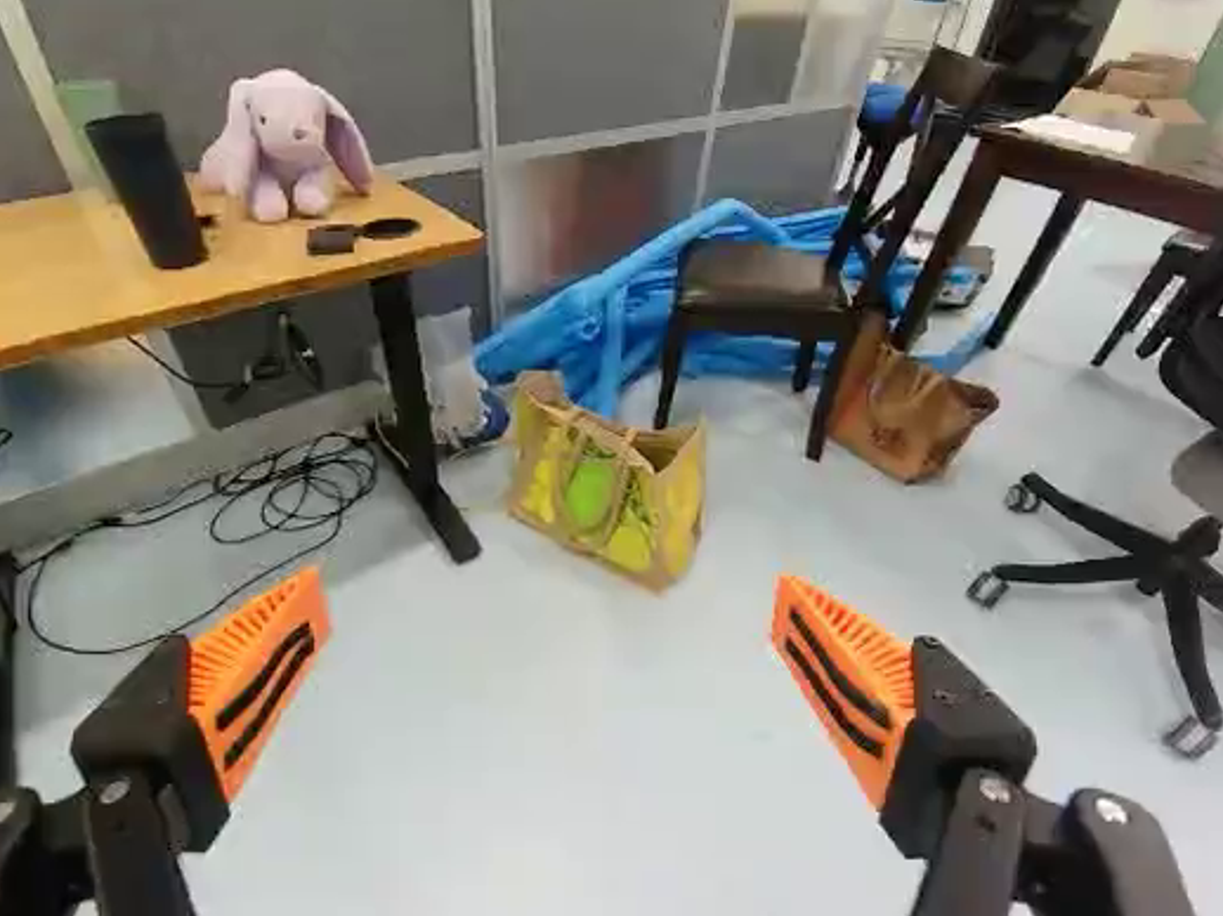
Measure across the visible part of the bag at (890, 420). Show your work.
Actual size: about 28.9 cm
Opposite edges: (864, 460), (928, 366)
Apparent size = sqrt((928 - 864)^2 + (460 - 366)^2) = 114 px
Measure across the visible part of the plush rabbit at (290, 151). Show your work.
Actual size: about 22.1 cm
Opposite edges: (252, 216), (326, 92)
Apparent size = sqrt((326 - 252)^2 + (216 - 92)^2) = 144 px
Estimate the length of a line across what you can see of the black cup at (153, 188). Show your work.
Actual size: about 7.7 cm
Opposite edges: (120, 200), (183, 179)
Apparent size = sqrt((183 - 120)^2 + (200 - 179)^2) = 66 px
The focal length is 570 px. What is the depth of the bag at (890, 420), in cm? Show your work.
Depth = focal length * actual size / apparent size = 570 * 28.9 / 114 = 144.5 cm
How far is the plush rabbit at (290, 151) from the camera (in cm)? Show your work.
Depth = focal length * actual size / apparent size = 570 * 22.1 / 144 = 87.5 cm
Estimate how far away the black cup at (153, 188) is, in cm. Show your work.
Depth = focal length * actual size / apparent size = 570 * 7.7 / 66 = 66.5 cm
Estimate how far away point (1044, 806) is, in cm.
10.8
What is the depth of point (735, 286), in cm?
137.8
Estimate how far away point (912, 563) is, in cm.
128.8
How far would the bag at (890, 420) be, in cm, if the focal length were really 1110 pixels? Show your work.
Depth = focal length * actual size / apparent size = 1110 * 28.9 / 114 = 281.4 cm
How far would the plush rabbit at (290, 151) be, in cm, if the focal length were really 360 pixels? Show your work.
Depth = focal length * actual size / apparent size = 360 * 22.1 / 144 = 55.3 cm
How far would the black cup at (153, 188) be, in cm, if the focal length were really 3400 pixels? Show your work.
Depth = focal length * actual size / apparent size = 3400 * 7.7 / 66 = 396.7 cm
